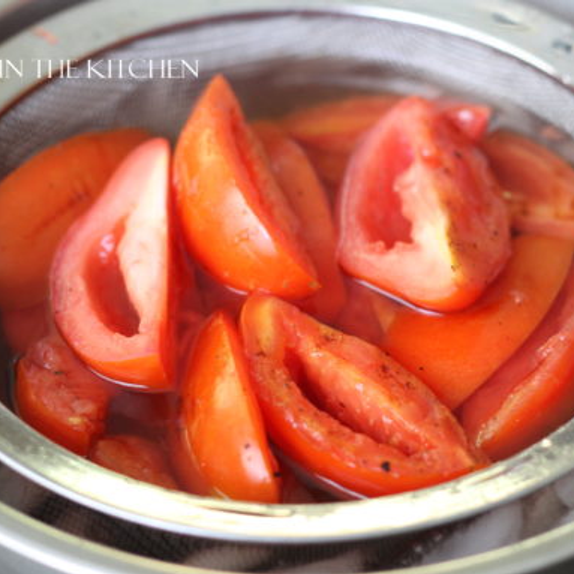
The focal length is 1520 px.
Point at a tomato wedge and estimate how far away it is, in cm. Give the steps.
Position in the image: (123, 276)
Opposite edges: (114, 381), (138, 147)
Span in the image = √((138 − 114)² + (381 − 147)²) = 235 px
Real span ≈ 5.9 cm
Distance = focal length × real span ÷ span in the image = 1520 × 5.9 ÷ 235 = 38.2 cm
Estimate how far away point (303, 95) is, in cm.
46.0
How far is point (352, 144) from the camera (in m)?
0.43
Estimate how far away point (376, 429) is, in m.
0.36
